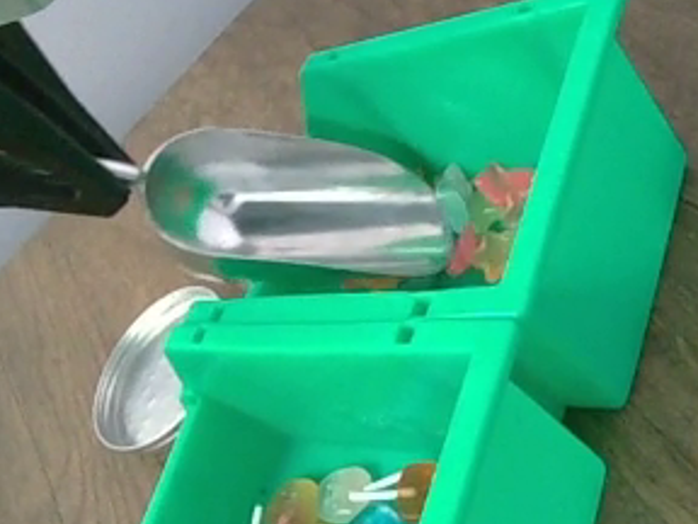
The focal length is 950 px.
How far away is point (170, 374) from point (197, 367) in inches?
5.60

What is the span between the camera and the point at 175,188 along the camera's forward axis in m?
0.363

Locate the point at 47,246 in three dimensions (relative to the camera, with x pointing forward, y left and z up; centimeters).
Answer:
(64.4, 18.9, 0.8)

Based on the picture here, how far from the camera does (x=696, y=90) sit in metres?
0.350

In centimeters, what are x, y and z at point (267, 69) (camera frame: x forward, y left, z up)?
(58.3, 4.5, 11.2)

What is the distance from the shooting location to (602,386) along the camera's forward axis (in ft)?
0.922

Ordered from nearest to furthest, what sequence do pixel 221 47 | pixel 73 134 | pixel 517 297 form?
pixel 517 297
pixel 73 134
pixel 221 47

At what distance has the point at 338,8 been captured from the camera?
0.569 meters

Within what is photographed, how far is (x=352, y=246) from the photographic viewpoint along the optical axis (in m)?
0.357

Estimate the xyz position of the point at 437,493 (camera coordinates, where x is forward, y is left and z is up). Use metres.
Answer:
(0.220, -0.021, -0.055)

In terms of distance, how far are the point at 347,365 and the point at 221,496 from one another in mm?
112

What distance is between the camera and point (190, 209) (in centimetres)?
36.1

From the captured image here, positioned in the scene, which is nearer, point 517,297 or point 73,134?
point 517,297

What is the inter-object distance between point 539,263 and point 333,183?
0.143 metres

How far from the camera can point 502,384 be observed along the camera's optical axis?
0.228 meters

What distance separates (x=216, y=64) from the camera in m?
0.634

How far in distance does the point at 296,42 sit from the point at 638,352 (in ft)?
1.131

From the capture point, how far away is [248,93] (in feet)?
1.907

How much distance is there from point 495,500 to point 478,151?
0.580 feet

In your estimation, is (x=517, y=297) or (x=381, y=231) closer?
(x=517, y=297)

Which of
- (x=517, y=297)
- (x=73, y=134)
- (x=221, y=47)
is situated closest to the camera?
(x=517, y=297)

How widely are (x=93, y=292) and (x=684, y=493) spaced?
15.41 inches
